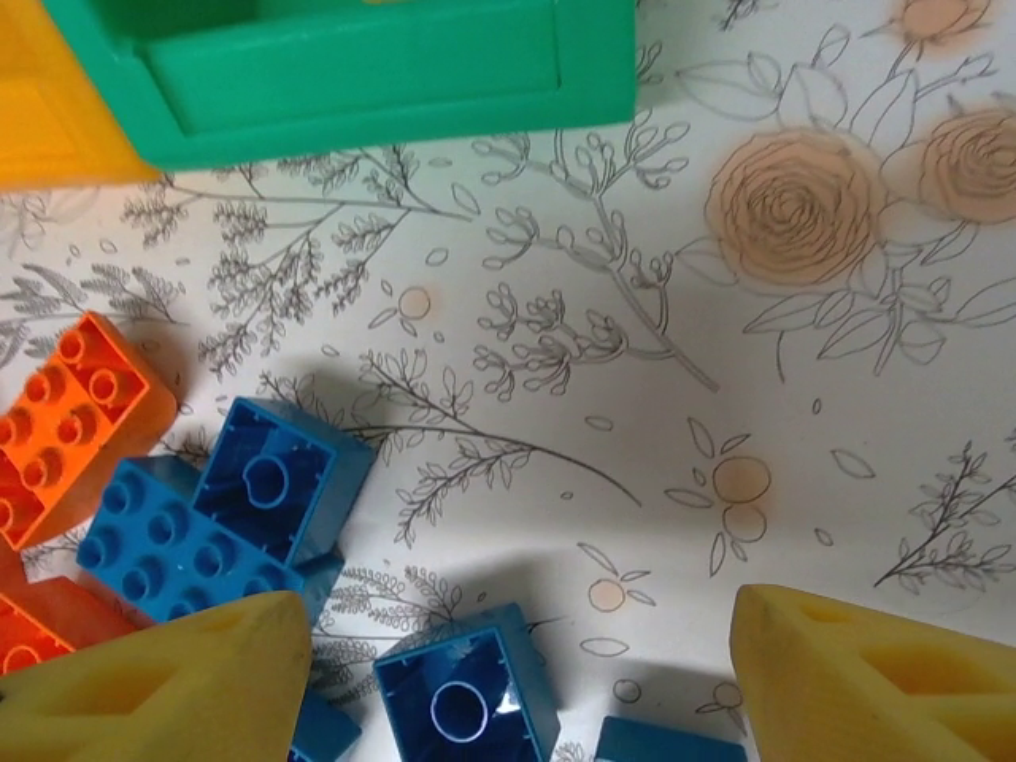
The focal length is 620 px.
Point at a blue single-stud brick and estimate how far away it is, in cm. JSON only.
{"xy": [469, 699], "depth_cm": 14.4}
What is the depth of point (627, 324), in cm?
15.4
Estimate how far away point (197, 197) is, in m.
0.19
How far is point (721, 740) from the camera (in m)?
0.14
